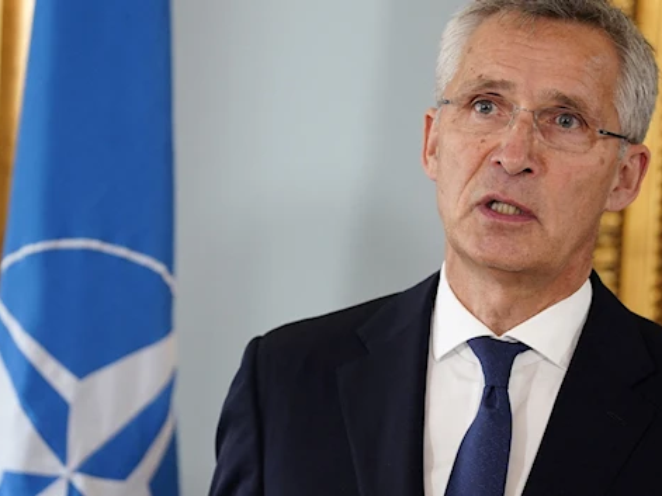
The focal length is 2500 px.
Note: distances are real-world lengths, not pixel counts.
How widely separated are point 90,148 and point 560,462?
124 centimetres

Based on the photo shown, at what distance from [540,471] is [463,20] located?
0.80m

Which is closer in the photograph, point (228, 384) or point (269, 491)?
point (269, 491)

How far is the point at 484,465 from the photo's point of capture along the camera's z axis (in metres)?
3.48

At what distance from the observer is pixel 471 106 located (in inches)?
148

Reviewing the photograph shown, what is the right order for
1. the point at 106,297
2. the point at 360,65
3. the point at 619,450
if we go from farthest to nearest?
the point at 360,65, the point at 106,297, the point at 619,450

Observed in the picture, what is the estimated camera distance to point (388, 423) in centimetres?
366

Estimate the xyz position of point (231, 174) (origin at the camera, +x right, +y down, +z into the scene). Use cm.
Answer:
(-21, -15, 521)

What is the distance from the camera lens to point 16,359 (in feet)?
14.0

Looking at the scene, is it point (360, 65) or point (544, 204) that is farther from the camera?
point (360, 65)

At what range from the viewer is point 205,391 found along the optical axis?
5.26 metres

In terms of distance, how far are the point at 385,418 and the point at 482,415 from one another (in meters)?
0.19

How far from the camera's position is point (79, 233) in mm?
4321

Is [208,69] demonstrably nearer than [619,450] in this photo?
No

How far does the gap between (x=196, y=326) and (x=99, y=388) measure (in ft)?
3.18

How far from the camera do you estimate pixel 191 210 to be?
5.23 m

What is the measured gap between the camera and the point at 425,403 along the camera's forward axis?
372 cm

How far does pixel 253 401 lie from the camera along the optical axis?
3.81m

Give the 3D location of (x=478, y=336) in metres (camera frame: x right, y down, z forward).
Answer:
(0.22, 0.13, 3.71)

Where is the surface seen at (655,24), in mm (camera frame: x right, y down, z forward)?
(609, -419, 4678)

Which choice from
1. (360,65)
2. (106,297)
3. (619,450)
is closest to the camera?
(619,450)

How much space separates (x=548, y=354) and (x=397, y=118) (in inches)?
61.6

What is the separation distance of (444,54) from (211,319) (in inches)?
58.1
